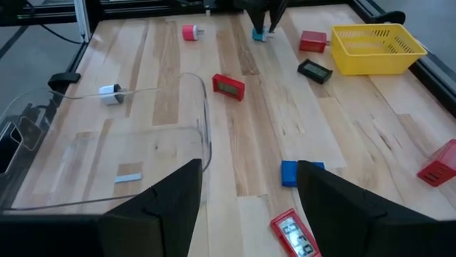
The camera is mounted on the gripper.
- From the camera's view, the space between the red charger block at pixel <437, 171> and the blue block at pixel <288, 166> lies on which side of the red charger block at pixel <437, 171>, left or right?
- Left.
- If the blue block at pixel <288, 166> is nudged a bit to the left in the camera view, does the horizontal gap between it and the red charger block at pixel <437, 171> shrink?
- No.
